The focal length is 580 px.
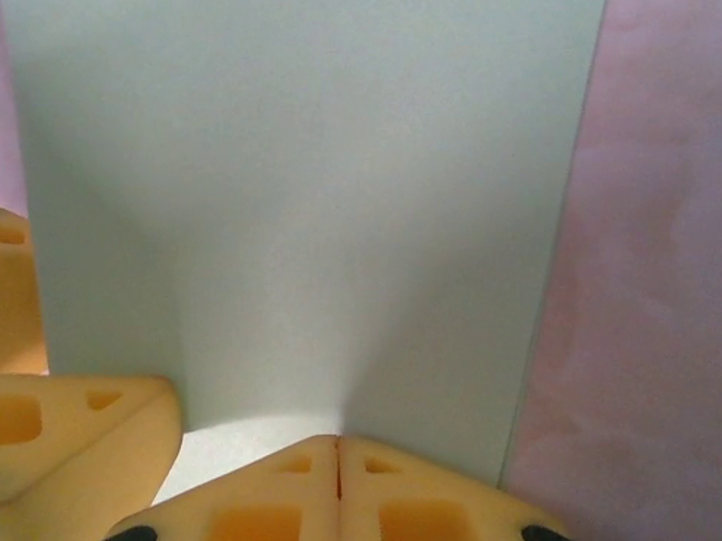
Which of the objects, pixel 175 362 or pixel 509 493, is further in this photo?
pixel 175 362

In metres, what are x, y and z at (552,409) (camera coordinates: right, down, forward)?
(0.023, 0.016, 0.069)

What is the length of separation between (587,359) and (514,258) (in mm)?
14

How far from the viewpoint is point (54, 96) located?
8.8 cm

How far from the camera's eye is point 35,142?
9.2 centimetres

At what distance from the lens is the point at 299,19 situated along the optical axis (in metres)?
0.072

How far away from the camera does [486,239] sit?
6.9cm

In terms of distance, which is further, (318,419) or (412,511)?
(318,419)

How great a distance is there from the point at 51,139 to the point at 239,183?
3.5cm

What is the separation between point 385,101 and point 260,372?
47mm

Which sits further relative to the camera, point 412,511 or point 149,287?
point 149,287

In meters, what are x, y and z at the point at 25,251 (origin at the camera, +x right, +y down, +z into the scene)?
(-0.070, -0.004, 0.116)

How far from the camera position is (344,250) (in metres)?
0.080

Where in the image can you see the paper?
[304,142]

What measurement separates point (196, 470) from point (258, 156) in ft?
0.198

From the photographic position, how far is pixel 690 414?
60 millimetres

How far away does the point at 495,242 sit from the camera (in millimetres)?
69

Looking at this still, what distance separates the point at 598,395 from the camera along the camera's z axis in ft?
0.215
